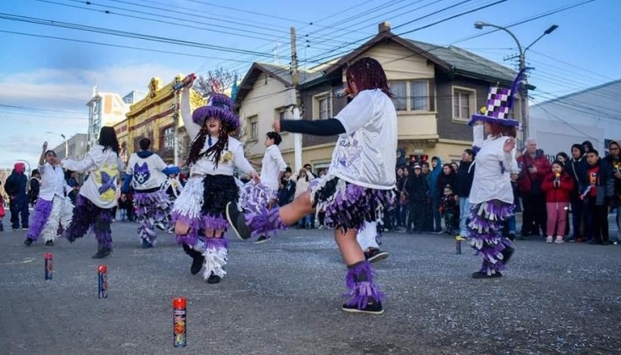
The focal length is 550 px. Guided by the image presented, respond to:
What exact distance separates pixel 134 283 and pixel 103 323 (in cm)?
191

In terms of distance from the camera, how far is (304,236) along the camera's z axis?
523 inches

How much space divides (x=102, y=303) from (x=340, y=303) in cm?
209

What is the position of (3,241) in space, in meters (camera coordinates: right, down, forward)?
(-7.13, 1.48, 12.88)

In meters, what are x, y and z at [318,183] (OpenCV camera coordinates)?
(0.06, 0.05, 4.44)

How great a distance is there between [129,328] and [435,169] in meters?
11.9

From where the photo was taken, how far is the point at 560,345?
11.1ft

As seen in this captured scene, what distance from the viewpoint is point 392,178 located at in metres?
4.48

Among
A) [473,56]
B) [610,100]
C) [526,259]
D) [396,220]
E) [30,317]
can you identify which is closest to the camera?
[30,317]

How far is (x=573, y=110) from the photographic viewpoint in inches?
1572

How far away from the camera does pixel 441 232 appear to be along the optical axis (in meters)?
14.5

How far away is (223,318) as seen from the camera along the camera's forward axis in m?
4.27

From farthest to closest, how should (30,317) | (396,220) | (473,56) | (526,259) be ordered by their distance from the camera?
(473,56), (396,220), (526,259), (30,317)

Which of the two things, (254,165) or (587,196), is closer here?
(587,196)

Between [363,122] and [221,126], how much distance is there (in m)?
2.63

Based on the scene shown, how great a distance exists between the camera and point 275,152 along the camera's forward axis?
10.7 meters

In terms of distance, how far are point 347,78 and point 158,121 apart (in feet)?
147

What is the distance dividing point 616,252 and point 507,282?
450 cm

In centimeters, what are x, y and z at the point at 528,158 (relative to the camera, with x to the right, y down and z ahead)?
(495, -42, 1259)

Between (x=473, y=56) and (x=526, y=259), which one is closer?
(x=526, y=259)

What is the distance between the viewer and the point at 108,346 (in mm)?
3512

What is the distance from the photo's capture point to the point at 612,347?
331 centimetres

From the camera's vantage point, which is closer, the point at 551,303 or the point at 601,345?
the point at 601,345
